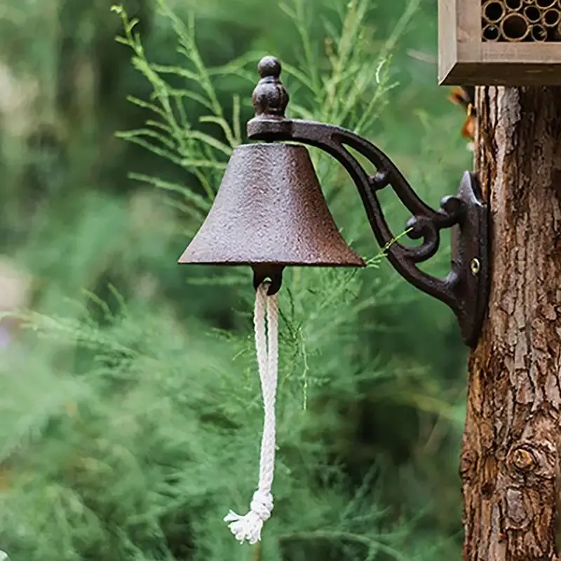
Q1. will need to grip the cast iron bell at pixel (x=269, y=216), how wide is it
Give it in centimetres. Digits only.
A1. 8.8

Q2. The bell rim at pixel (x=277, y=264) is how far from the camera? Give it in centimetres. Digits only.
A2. 79.9

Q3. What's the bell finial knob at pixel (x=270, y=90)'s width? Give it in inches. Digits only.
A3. 0.8

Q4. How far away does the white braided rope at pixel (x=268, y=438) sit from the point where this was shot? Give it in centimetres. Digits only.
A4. 82.7

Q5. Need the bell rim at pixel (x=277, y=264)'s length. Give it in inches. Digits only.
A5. 4.3

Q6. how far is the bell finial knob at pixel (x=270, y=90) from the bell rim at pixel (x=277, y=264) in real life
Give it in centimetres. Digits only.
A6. 11.1

